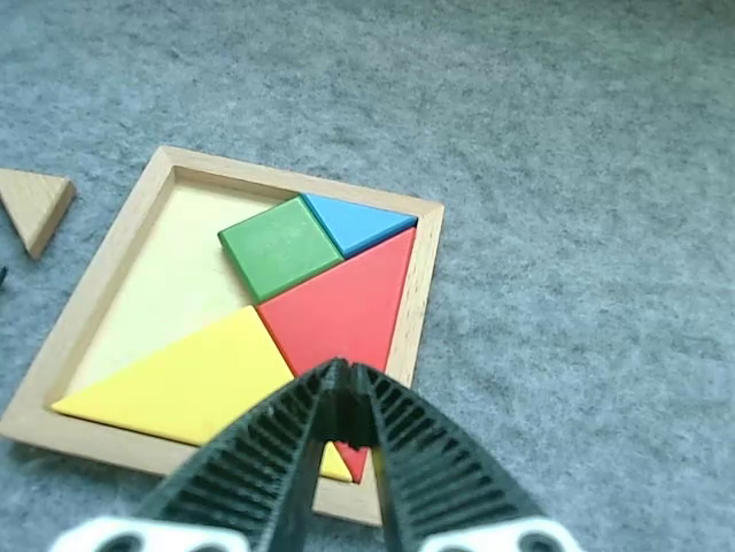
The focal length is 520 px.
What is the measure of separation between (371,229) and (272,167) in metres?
0.058

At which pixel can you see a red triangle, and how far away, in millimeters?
[346, 316], 180 millimeters

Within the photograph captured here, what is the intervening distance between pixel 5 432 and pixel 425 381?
5.15 inches

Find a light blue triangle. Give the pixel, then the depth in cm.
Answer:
(357, 221), 20.0 cm

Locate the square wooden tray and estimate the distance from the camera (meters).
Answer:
(299, 183), 0.209 meters

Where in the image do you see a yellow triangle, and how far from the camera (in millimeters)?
[190, 380], 165 millimeters

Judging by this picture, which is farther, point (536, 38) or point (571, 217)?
point (536, 38)

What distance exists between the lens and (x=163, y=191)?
205 mm

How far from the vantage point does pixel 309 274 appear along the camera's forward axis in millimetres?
187

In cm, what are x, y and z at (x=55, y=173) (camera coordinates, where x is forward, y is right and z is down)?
(21.4, -13.4, -4.3)

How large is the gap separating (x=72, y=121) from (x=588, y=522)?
25.6 centimetres

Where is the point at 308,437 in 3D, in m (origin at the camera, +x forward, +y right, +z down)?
(0.097, -0.013, 0.030)

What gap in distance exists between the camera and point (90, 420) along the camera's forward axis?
0.518 feet

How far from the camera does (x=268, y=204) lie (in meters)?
0.211

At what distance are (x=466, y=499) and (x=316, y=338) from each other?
10.0 cm

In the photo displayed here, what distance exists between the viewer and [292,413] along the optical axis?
10.5cm

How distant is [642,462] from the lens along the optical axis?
0.556ft

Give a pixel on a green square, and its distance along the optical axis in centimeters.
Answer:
[279,245], 19.2 centimeters

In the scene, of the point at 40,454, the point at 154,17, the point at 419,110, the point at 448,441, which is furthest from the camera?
the point at 154,17

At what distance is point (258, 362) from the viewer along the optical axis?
169 millimetres

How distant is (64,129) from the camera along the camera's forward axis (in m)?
0.227

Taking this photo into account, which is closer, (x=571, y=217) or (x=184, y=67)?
(x=571, y=217)
